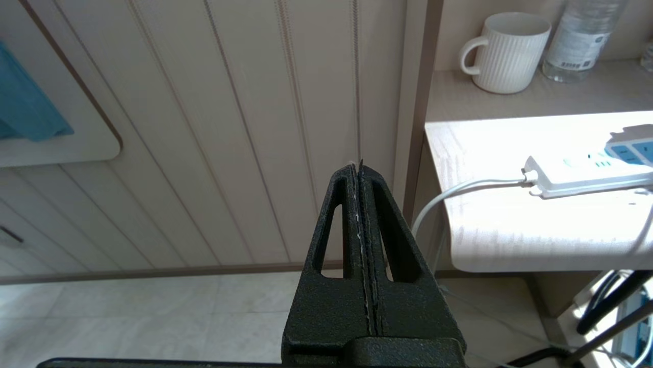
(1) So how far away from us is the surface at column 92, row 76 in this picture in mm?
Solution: 621
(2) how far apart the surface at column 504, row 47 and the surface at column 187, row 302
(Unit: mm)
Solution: 1089
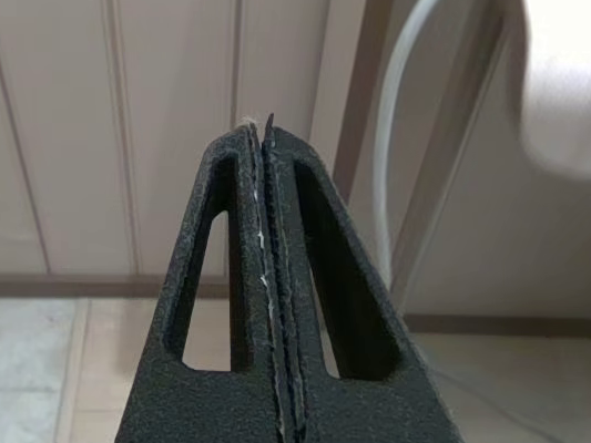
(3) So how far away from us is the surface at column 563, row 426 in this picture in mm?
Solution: 946
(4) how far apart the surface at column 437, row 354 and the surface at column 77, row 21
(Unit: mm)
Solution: 628
